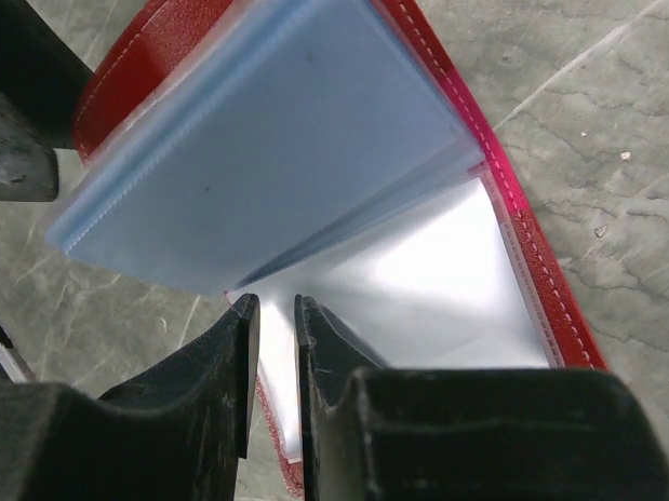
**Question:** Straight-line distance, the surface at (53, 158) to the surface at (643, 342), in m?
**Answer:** Approx. 0.143 m

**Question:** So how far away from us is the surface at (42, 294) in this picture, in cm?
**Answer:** Approx. 23.5 cm

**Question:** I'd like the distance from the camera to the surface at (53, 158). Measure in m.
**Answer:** Approx. 0.100 m

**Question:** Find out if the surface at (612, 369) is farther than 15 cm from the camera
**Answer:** No

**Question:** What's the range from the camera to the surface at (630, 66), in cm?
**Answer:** Approx. 11.5 cm

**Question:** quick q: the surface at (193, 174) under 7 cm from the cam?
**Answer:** No

